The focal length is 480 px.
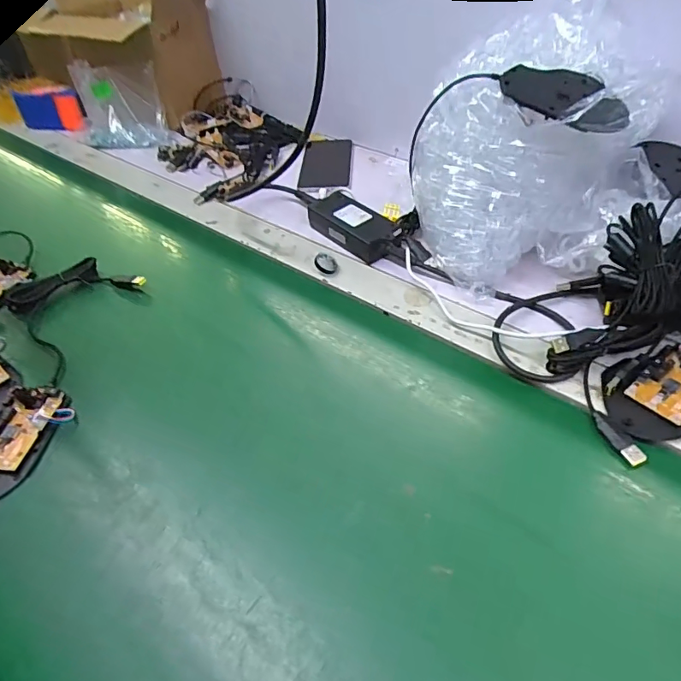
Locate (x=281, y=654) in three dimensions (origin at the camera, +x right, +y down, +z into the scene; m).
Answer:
(-0.035, 0.187, 0.288)

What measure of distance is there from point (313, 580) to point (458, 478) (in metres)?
0.12

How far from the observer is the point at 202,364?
1.485ft

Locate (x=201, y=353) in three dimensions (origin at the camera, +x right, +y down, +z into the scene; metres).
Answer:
(-0.132, 0.013, 0.462)

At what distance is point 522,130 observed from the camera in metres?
0.43

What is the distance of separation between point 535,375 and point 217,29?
0.74m

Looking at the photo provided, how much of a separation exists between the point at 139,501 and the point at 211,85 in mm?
725

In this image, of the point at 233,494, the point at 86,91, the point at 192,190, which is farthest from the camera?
the point at 86,91

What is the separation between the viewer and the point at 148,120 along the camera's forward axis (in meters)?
0.77

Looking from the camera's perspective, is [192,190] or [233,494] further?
[192,190]

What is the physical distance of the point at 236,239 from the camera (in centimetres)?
58.5

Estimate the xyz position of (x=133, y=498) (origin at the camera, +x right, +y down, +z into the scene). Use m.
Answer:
(-0.155, 0.118, 0.361)

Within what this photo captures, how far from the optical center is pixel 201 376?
44.3cm

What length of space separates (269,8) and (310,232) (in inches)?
15.91

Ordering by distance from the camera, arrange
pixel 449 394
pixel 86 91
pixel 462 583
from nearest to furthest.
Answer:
pixel 462 583 → pixel 449 394 → pixel 86 91

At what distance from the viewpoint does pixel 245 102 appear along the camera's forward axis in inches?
32.55

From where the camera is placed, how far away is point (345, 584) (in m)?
0.31

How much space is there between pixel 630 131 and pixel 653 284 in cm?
13.3

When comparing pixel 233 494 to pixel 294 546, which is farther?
pixel 233 494

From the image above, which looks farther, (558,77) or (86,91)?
(86,91)

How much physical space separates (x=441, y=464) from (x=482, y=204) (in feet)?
0.84

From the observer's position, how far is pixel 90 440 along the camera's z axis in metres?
0.40

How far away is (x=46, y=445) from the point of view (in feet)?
1.31
